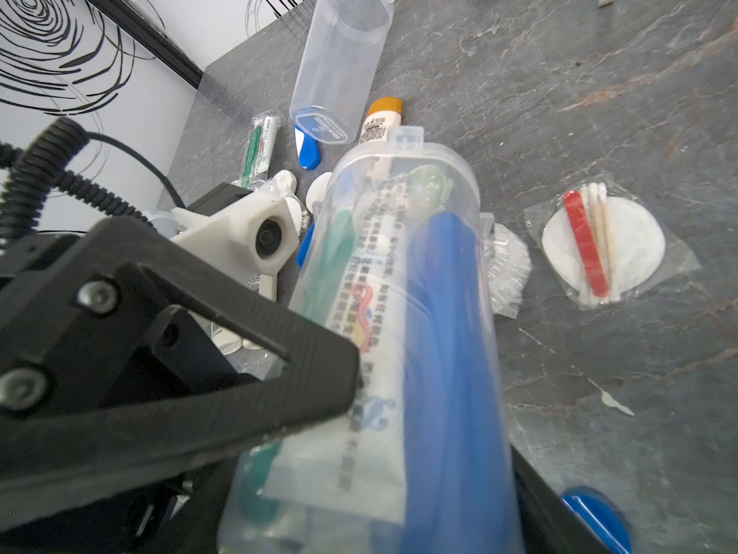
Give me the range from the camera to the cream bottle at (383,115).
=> 29.5 centimeters
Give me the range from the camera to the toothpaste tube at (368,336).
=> 8.0 centimeters
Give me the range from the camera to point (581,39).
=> 23.5 centimeters
